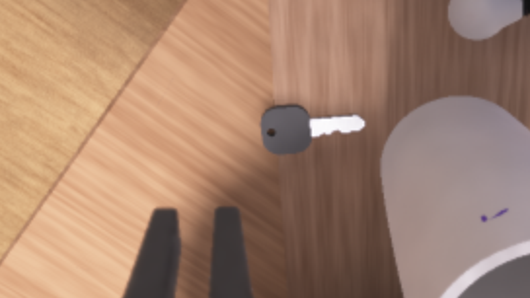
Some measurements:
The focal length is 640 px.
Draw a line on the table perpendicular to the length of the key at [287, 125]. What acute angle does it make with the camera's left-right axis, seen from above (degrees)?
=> 78 deg
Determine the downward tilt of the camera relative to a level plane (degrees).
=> 66 deg
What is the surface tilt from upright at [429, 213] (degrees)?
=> 1 deg
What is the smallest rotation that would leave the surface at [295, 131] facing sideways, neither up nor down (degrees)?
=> 90 deg
